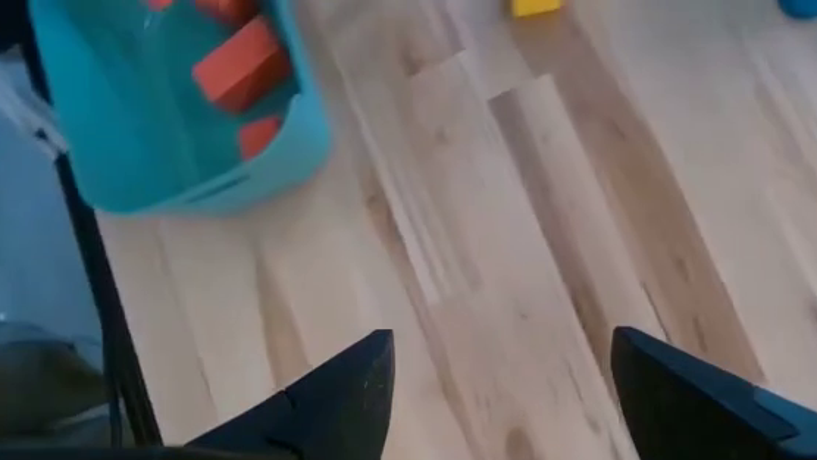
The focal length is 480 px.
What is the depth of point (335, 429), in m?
0.070
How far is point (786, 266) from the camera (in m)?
0.278
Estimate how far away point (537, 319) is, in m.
0.303
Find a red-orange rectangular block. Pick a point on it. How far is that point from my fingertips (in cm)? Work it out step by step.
Where the fingertips would meet: pixel (509, 346), depth ≈ 10.9 cm
Red-orange rectangular block: pixel (243, 71), depth ≈ 31.1 cm
Ahead = object depth - fingertip depth = 31.1 - 10.9 = 20.2 cm
Right of the fingertips ≈ -15.5 cm
Down from the fingertips ≈ -14.6 cm
Total distance = sqrt(ahead^2 + right^2 + down^2) = sqrt(20.2^2 + (-15.5)^2 + (-14.6)^2) = 29.4 cm
